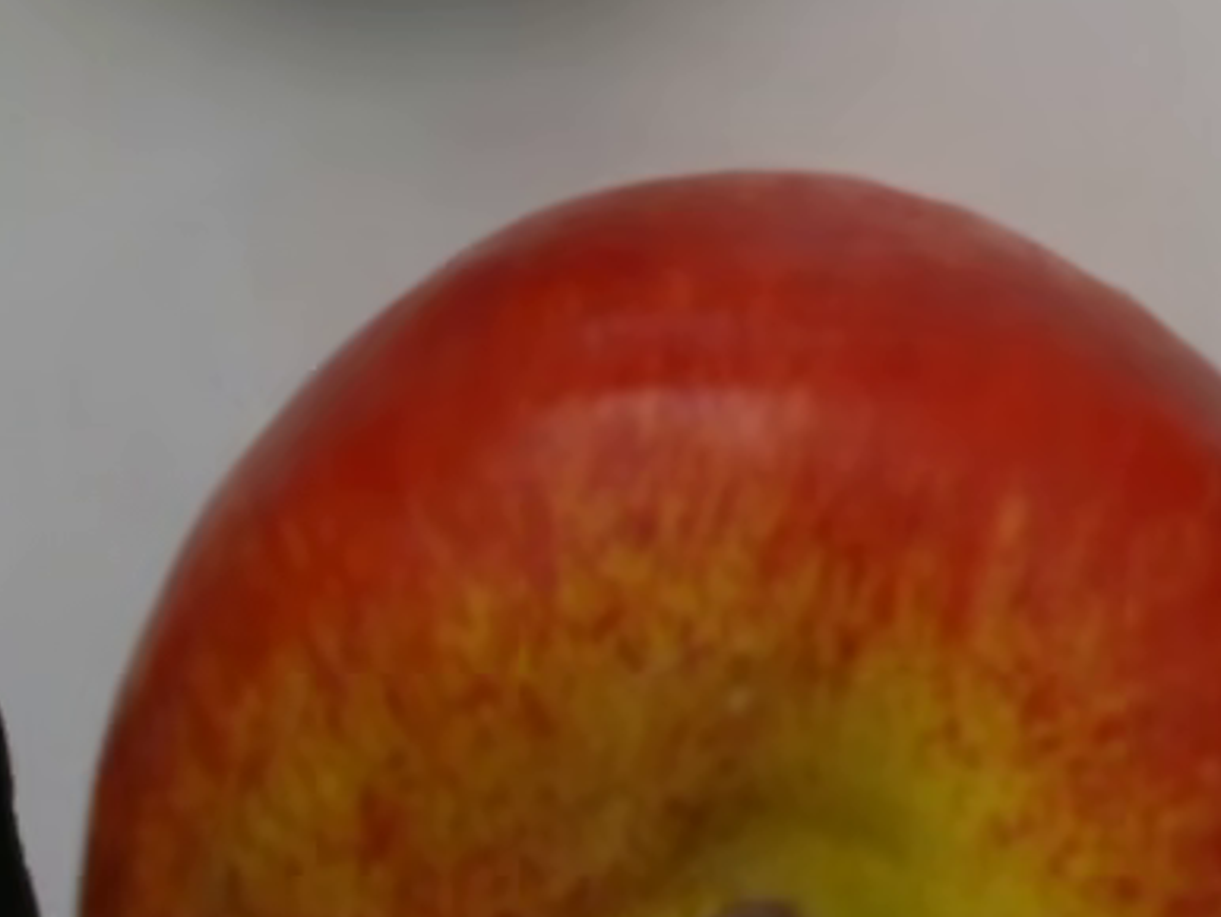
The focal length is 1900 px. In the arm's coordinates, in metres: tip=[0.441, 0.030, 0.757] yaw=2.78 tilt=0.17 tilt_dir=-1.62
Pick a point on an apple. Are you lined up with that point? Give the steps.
Apple: at (754, 567)
Where the gripper would land: (787, 720)
Gap right in the picture ≈ -0.001 m
Gap up in the picture ≈ 0.020 m
Picture right, in the arm's axes = (cos(yaw), sin(yaw)) = (cos(2.78), sin(2.78)) = (-0.935, 0.354)
Picture up, in the arm's axes = (-sin(yaw), cos(yaw)) = (-0.354, -0.935)
Move = gap right × picture right + gap up × picture up = -0.001 × (-0.935, 0.354) + 0.020 × (-0.354, -0.935) = (-0.006, -0.019) m
New position = tip + move = (0.441, 0.030) + (-0.006, -0.019) = (0.435, 0.011) m
Distance to move = √((-0.006)² + (-0.019)²) = 0.01992 m
Lined up (within 0.02 m)? 0.01992 < 0.02, so yes
